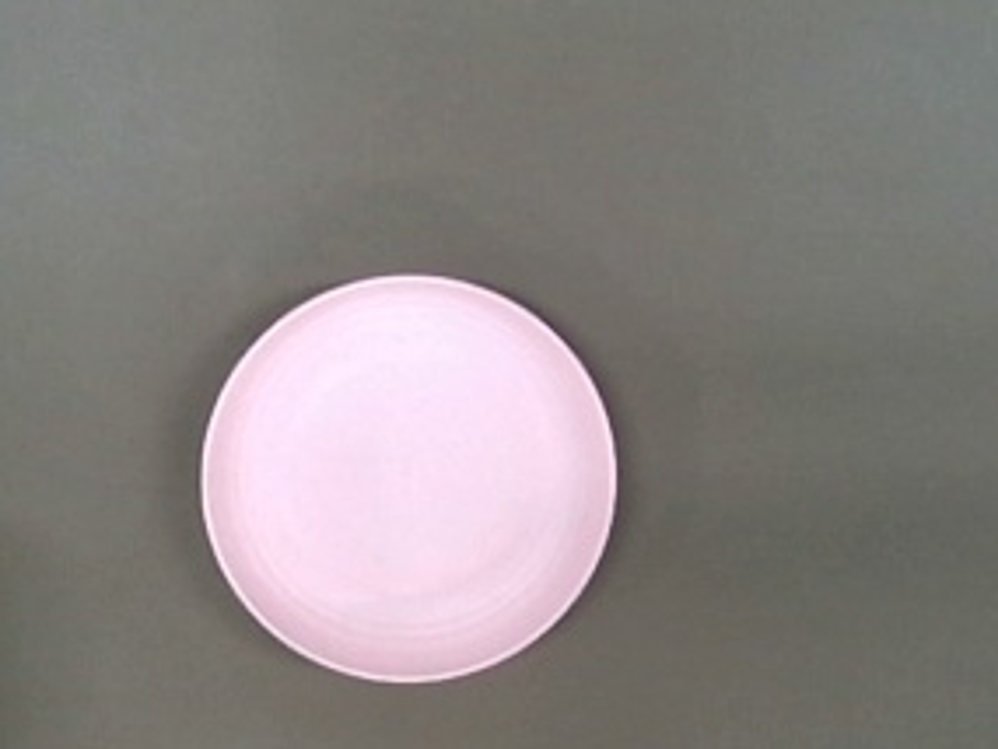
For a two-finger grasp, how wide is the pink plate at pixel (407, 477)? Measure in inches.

Approximately 7.9 inches

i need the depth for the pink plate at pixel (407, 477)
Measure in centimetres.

Approximately 66.9 centimetres

